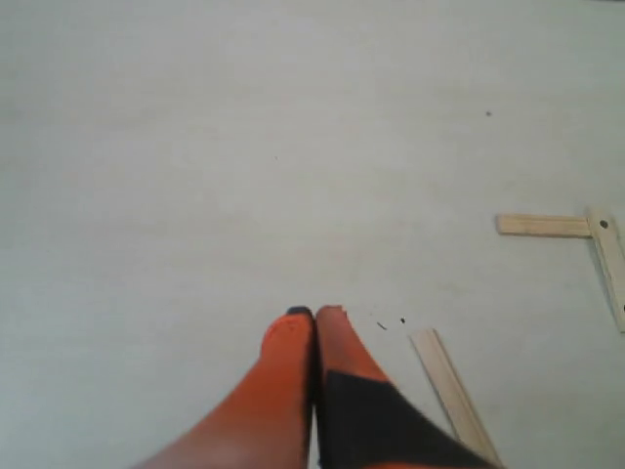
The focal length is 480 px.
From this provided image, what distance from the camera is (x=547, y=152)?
18.62 inches

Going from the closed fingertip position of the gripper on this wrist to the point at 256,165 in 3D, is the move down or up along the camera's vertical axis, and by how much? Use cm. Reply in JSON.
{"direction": "up", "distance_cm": 7.3}

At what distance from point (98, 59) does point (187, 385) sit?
312mm

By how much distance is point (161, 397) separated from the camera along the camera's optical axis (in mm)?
327

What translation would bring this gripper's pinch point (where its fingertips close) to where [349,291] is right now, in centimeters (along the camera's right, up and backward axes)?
(2.8, -3.0, -25.9)

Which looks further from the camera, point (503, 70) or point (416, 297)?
point (503, 70)

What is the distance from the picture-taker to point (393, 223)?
1.354 feet

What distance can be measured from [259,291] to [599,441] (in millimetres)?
270

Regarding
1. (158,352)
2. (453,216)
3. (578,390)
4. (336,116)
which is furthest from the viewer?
(336,116)

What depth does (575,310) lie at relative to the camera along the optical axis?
39.7 centimetres

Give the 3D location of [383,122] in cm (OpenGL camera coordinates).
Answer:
(7.0, 8.7, -46.5)

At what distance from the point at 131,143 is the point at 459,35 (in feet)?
1.21

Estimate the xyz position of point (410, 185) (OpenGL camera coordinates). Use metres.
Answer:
(0.090, 0.025, -0.433)

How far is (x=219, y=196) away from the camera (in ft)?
1.32

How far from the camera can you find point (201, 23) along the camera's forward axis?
0.50 m

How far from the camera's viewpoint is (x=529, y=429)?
34.9 centimetres

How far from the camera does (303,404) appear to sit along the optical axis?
78mm

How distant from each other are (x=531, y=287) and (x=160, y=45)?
1.332ft

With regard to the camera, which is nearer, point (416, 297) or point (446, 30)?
point (416, 297)

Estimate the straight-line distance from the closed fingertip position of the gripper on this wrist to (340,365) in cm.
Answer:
3.3

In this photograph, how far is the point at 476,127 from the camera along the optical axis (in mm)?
477

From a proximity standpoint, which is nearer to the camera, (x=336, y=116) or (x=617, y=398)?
(x=617, y=398)

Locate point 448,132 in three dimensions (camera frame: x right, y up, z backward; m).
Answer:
(0.134, 0.078, -0.469)

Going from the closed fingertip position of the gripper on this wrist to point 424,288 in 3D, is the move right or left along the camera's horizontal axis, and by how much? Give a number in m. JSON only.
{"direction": "right", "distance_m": 0.090}

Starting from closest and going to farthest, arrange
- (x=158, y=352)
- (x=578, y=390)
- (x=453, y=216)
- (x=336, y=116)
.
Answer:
(x=158, y=352), (x=578, y=390), (x=453, y=216), (x=336, y=116)

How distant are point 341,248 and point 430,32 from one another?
0.29m
